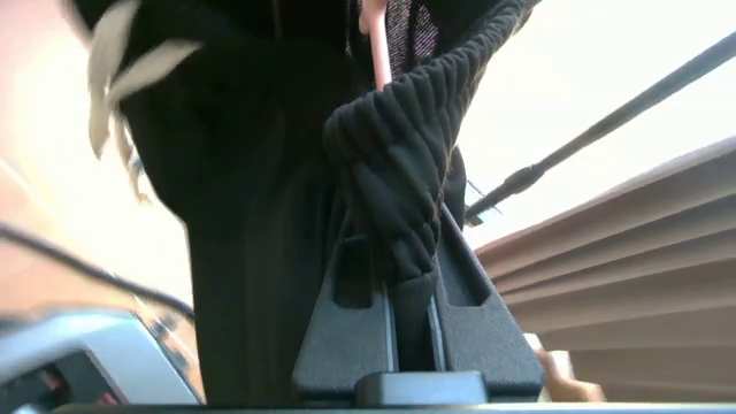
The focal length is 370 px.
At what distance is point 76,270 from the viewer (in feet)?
3.254

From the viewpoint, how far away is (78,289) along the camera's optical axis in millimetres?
982

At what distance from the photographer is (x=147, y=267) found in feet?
3.493

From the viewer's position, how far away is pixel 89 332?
30.83 inches

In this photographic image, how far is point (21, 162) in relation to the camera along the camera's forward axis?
104.1cm

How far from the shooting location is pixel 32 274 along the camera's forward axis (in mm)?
959

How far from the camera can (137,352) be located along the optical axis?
2.601 ft

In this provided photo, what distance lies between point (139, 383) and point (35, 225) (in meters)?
0.588

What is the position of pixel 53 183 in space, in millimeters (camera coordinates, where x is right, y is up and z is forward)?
(-891, 66, 1046)

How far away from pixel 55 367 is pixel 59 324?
8.4 cm

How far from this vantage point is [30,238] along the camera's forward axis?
3.227 ft

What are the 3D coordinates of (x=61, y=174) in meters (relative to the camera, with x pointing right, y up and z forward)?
(-0.880, 0.094, 1.061)

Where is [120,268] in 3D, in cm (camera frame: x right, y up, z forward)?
(-69.6, -17.6, 104.3)

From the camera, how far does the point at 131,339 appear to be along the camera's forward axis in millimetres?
804
